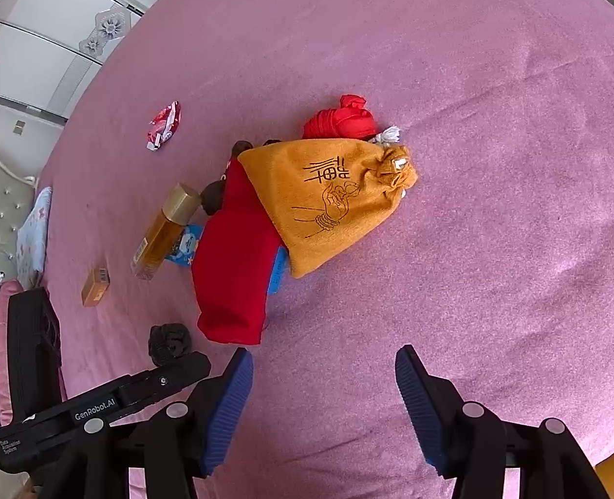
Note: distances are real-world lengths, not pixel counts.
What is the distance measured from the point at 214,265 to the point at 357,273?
129mm

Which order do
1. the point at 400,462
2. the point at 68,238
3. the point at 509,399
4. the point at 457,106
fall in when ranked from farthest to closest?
the point at 68,238
the point at 457,106
the point at 400,462
the point at 509,399

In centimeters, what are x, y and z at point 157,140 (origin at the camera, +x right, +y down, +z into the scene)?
(-25.2, -18.7, 43.7)

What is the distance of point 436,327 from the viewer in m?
0.206

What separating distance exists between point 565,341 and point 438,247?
12.7 cm

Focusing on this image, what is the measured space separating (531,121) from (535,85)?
4.7 cm

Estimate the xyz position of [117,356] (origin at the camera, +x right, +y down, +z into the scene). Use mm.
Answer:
(-369, 195, 464)

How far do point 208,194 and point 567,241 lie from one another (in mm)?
355

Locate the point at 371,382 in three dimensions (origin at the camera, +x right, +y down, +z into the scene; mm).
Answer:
(53, 109, 224)

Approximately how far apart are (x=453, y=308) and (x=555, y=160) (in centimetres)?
15.4

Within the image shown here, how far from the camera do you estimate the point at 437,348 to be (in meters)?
0.203

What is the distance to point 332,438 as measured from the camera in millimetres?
231

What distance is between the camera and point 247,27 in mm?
417

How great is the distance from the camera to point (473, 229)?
20.5 centimetres

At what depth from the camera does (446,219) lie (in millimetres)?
218

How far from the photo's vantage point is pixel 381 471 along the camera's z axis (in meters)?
0.198

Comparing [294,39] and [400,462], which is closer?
[400,462]

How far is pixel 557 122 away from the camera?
0.173m

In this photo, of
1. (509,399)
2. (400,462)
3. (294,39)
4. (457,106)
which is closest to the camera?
(509,399)

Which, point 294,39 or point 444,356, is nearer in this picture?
point 444,356

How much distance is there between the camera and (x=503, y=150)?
0.199 meters

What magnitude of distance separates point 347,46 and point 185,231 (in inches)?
11.31

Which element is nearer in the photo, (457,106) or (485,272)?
(485,272)
